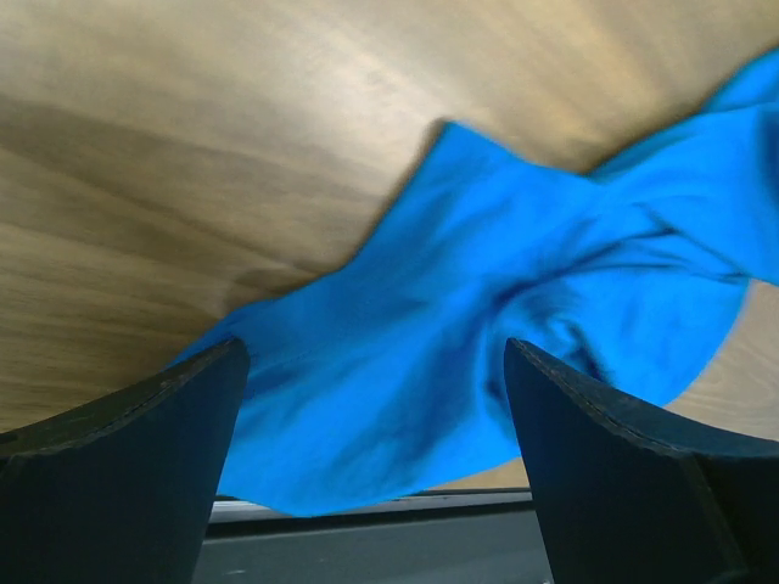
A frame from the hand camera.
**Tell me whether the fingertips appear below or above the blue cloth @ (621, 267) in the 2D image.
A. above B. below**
B. below

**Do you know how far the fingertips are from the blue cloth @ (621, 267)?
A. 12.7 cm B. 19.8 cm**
A. 12.7 cm

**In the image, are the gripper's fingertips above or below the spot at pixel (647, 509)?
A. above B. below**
A. above

